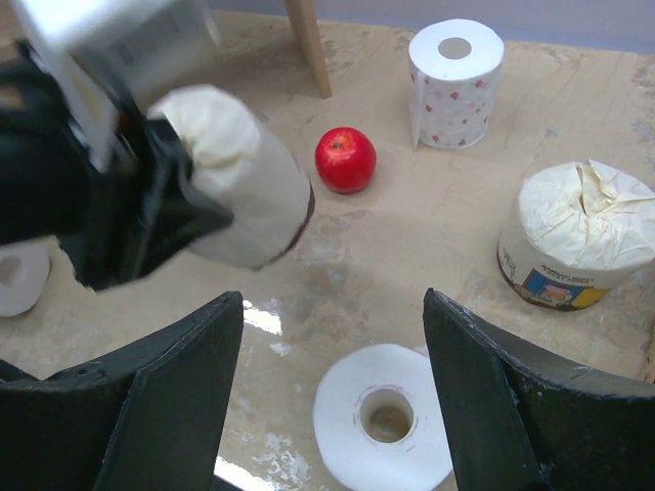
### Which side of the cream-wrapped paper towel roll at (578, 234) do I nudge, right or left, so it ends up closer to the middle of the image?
Right

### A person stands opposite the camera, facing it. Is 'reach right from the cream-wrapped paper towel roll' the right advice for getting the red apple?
Yes

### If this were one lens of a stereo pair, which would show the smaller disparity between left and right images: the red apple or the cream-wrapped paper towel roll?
The red apple

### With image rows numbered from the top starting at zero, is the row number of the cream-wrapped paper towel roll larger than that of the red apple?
Yes

